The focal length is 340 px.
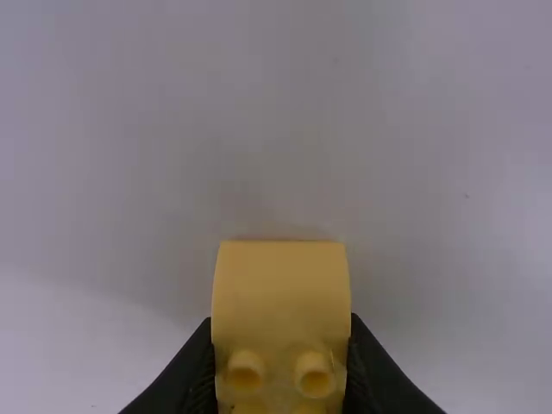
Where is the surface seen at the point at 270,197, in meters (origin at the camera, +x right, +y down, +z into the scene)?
(-0.002, -0.004, 0.086)

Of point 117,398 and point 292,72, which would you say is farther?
point 117,398

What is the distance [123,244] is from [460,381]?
0.372 feet

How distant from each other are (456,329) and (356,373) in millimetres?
47

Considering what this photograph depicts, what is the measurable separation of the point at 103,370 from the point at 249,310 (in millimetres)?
83

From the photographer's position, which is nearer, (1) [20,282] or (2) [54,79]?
(2) [54,79]

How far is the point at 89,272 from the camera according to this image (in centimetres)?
10.3

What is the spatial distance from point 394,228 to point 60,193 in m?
0.090

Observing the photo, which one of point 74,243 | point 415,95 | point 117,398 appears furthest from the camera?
point 117,398

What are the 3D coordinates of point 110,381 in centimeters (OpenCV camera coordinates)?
(-6.3, 6.4, 12.6)

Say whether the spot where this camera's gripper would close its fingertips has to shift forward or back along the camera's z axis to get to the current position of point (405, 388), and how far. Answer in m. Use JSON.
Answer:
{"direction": "back", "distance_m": 0.038}

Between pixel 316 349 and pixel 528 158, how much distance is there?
6.4 centimetres

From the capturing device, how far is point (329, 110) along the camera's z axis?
0.246ft

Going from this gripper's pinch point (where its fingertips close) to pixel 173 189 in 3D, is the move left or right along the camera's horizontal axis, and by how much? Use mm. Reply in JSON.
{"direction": "left", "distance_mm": 27}

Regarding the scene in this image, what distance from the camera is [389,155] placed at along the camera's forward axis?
3.08 inches

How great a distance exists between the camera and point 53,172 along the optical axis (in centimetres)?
8.9

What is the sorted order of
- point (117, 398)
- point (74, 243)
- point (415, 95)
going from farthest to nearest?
point (117, 398) > point (74, 243) > point (415, 95)

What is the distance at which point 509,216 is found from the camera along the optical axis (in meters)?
0.082

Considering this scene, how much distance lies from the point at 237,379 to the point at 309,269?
30mm

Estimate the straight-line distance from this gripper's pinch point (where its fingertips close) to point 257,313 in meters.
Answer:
0.023

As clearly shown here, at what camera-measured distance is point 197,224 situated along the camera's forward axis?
9.2cm

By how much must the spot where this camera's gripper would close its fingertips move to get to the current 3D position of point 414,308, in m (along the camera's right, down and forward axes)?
(0.039, -0.007, 0.002)

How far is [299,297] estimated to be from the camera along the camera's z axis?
0.253 feet

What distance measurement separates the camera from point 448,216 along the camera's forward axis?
8.3 cm

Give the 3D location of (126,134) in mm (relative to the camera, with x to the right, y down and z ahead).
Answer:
(-37, -19, 82)

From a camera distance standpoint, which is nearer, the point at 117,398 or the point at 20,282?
the point at 20,282

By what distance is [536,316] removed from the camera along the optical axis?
9.4 centimetres
